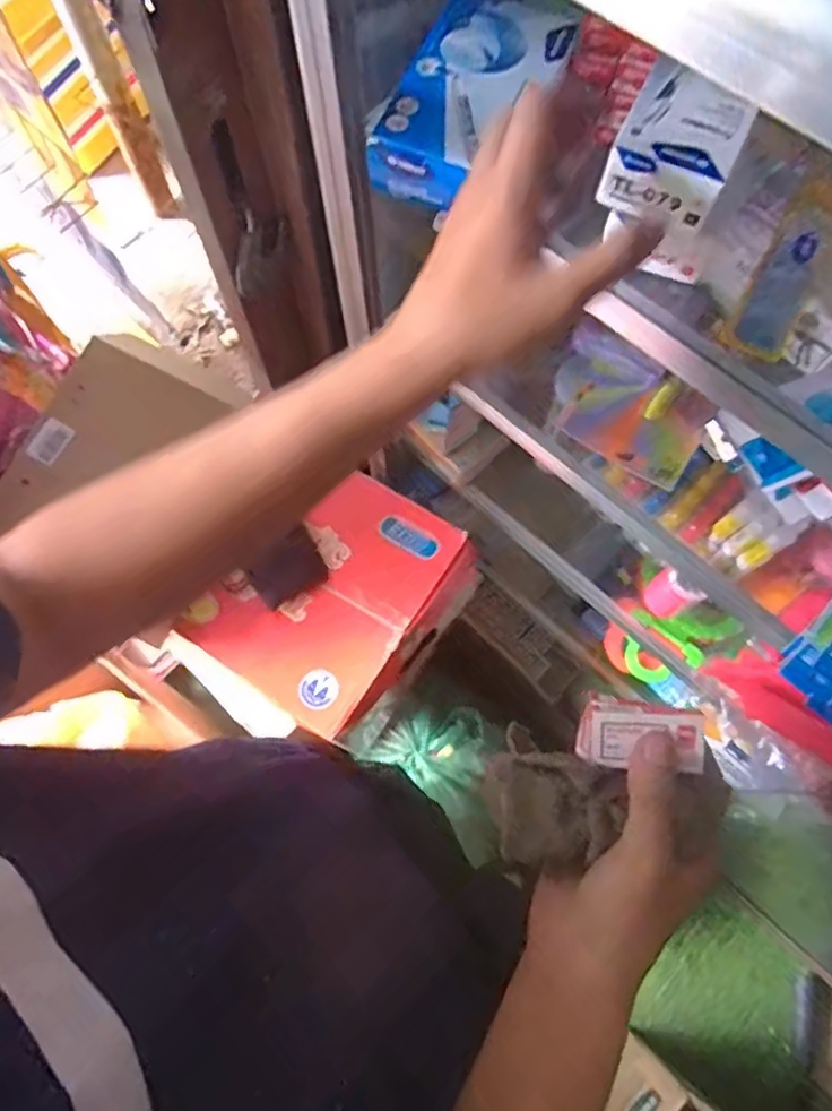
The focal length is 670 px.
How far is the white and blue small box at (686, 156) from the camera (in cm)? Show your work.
Edges: (701, 75), (631, 216)
True size: about 8.7 cm
Apparent size = sqrt((701 - 631)^2 + (216 - 75)^2) = 157 px
Depth = focal length * true size / apparent size = 670 * 8.7 / 157 = 37.1 cm
